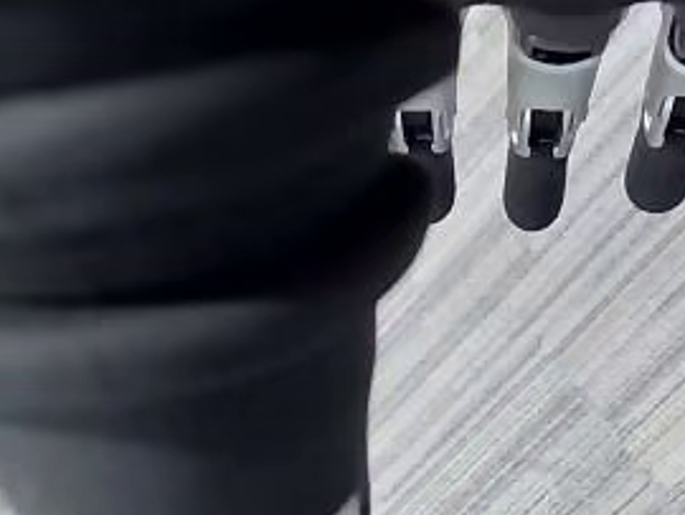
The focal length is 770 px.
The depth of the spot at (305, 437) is 0.07 m.
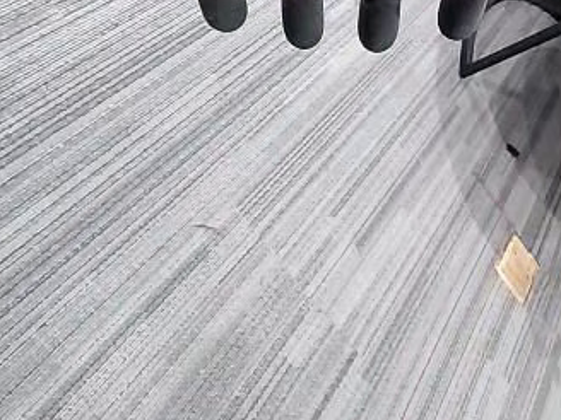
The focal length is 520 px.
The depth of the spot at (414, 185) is 0.82 m.
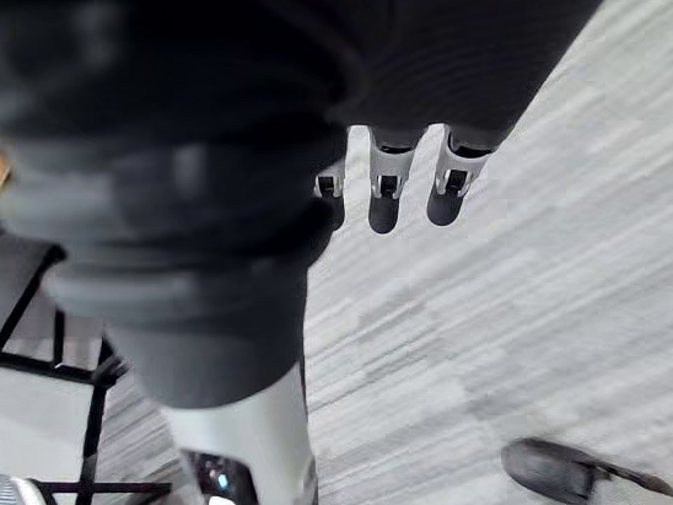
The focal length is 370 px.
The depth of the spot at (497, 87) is 0.08 m.
